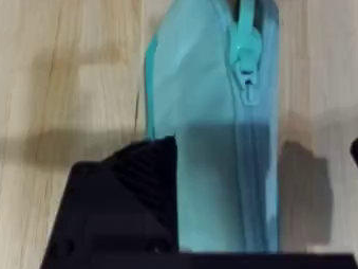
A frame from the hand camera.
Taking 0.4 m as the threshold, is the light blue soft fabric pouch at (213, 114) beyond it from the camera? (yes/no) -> No.
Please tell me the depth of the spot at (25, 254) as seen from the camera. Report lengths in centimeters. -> I'd estimate 26.8 cm.
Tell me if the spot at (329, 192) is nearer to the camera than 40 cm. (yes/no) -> Yes.
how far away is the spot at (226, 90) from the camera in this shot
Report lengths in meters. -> Somewhere near 0.207 m.
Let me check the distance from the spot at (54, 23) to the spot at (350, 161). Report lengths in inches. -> That's roughly 9.9 in.
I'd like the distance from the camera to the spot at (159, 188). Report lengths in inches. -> Roughly 6.5 in.
